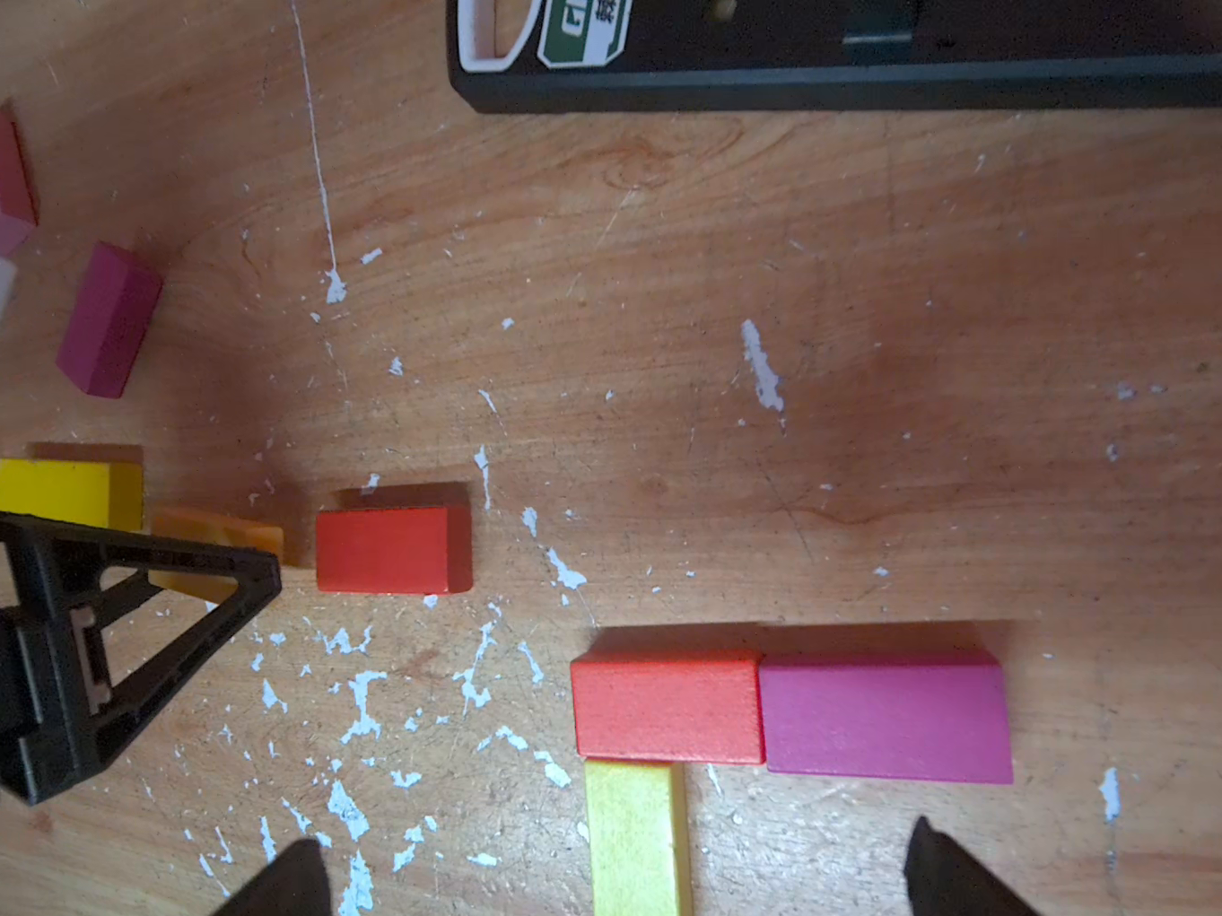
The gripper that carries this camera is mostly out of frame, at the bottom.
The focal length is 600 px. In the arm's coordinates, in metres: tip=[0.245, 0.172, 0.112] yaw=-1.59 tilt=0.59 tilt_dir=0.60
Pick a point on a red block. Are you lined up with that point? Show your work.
Red block: pixel (664, 708)
Where the gripper would land: (731, 717)
Error right in the picture ~ -0.020 m
Error up in the picture ~ 0.001 m
Picture right, in the arm's axes = (cos(yaw), sin(yaw)) = (cos(-1.59), sin(-1.59)) = (-0.019, -1.000)
Picture up, in the arm's axes = (-sin(yaw), cos(yaw)) = (1.000, -0.019)
Move = error right * picture right + error up * picture up = -0.020 * (-0.019, -1.000) + 0.001 * (1.000, -0.019) = (0.001, 0.020) m
New position = tip + move = (0.245, 0.172) + (0.001, 0.020) = (0.246, 0.192) m
Distance to move = sqrt(0.001**2 + 0.020**2) = 0.02002 m
Lined up (within 0.02 m)? 0.02002 >= 0.02, so no
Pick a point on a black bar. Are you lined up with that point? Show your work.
Black bar: pixel (868, 79)
Where the gripper would land: (731, 717)
Error right in the picture ~ 0.037 m
Error up in the picture ~ 0.164 m
Picture right, in the arm's axes = (cos(yaw), sin(yaw)) = (cos(-1.59), sin(-1.59)) = (-0.019, -1.000)
Picture up, in the arm's axes = (-sin(yaw), cos(yaw)) = (1.000, -0.019)
Move = error right * picture right + error up * picture up = 0.037 * (-0.019, -1.000) + 0.164 * (1.000, -0.019) = (0.163, -0.040) m
New position = tip + move = (0.245, 0.172) + (0.163, -0.040) = (0.408, 0.132) m
Distance to move = sqrt(0.163**2 + (-0.040)**2) = 0.168 m
Lined up (within 0.02 m)? 0.168 >= 0.02, so no
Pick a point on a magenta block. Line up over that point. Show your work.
Magenta block: pixel (885, 712)
Where the gripper would land: (731, 717)
Error right in the picture ~ 0.041 m
Error up in the picture ~ 0.006 m
Picture right, in the arm's axes = (cos(yaw), sin(yaw)) = (cos(-1.59), sin(-1.59)) = (-0.019, -1.000)
Picture up, in the arm's axes = (-sin(yaw), cos(yaw)) = (1.000, -0.019)
Move = error right * picture right + error up * picture up = 0.041 * (-0.019, -1.000) + 0.006 * (1.000, -0.019) = (0.005, -0.041) m
New position = tip + move = (0.245, 0.172) + (0.005, -0.041) = (0.250, 0.131) m
Distance to move = sqrt(0.005**2 + (-0.041)**2) = 0.041 m
Lined up already (within 0.02 m)? 0.041 >= 0.02, so no
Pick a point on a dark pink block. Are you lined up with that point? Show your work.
Dark pink block: pixel (108, 318)
Where the gripper would land: (731, 717)
Error right in the picture ~ -0.283 m
Error up in the picture ~ 0.140 m
Picture right, in the arm's axes = (cos(yaw), sin(yaw)) = (cos(-1.59), sin(-1.59)) = (-0.019, -1.000)
Picture up, in the arm's axes = (-sin(yaw), cos(yaw)) = (1.000, -0.019)
Move = error right * picture right + error up * picture up = -0.283 * (-0.019, -1.000) + 0.140 * (1.000, -0.019) = (0.145, 0.280) m
New position = tip + move = (0.245, 0.172) + (0.145, 0.280) = (0.390, 0.452) m
Distance to move = sqrt(0.145**2 + 0.280**2) = 0.315 m
Lined up (within 0.02 m)? 0.315 >= 0.02, so no
